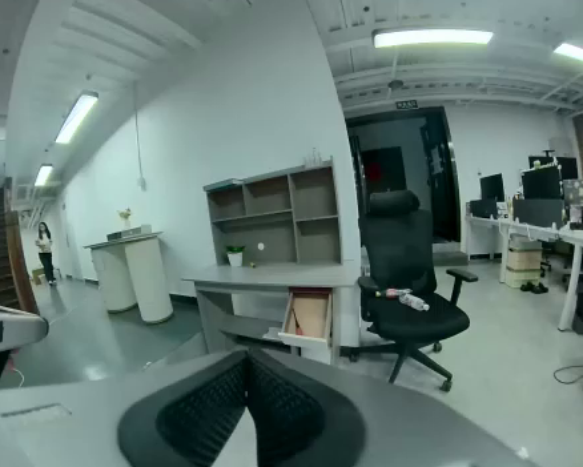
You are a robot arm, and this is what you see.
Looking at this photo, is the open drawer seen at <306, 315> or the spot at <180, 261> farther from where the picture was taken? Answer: spot at <180, 261>
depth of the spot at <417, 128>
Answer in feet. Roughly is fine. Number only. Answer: 11
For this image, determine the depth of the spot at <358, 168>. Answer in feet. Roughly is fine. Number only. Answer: 13
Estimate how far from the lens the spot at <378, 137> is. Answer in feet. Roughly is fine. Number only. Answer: 12
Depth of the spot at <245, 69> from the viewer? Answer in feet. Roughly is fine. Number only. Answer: 4
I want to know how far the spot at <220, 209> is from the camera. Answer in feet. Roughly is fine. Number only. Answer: 5
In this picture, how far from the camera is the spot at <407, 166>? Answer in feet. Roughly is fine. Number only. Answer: 12
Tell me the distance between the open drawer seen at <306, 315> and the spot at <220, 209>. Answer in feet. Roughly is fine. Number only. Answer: 3
